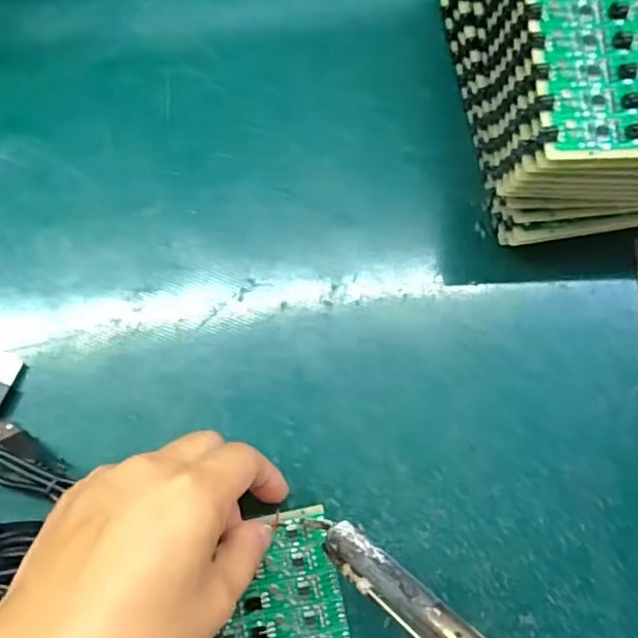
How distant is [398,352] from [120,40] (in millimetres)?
211

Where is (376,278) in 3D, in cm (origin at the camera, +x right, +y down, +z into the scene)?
(2.9, -1.7, 31.7)

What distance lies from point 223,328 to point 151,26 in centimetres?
16.0

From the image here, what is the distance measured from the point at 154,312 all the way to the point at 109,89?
4.49 inches

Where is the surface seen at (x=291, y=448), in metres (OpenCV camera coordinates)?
(-0.013, 0.064, 0.286)

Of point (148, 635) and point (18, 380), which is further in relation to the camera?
point (18, 380)

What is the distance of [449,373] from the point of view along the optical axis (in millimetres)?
306

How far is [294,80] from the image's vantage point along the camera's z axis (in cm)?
34.2

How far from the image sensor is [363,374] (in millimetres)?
301

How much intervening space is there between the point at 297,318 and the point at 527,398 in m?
0.123

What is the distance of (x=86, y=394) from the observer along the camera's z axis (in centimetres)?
28.5

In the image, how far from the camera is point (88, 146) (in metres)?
0.317

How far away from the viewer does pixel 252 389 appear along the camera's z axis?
0.964 feet

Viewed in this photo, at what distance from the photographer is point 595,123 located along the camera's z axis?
271 millimetres

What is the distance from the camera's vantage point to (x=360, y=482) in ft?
0.932

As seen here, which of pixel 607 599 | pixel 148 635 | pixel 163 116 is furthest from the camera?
pixel 163 116

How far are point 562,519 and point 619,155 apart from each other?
6.47 inches

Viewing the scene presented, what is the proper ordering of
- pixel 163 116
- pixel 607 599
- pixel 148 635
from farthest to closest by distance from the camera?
pixel 163 116
pixel 607 599
pixel 148 635

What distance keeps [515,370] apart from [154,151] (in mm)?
212

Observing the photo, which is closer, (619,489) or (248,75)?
(619,489)

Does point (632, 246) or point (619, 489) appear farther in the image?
point (632, 246)

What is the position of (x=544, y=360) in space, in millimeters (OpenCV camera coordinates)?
(115, 25, 314)

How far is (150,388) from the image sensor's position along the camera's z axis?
0.290m
